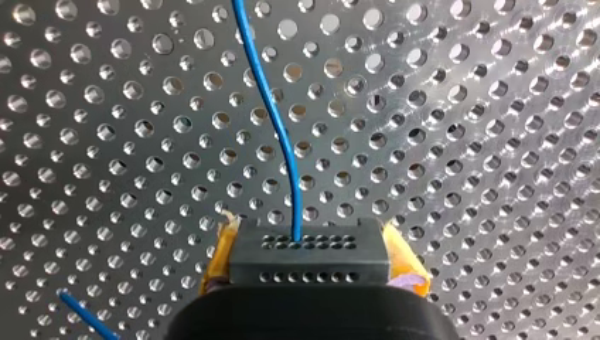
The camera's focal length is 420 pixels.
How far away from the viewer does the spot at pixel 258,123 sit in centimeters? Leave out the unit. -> 22.3
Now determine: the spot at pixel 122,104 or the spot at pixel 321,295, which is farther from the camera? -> spot at pixel 122,104
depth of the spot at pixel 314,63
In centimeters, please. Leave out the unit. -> 20.8
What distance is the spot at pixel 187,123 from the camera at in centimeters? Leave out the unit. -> 22.6
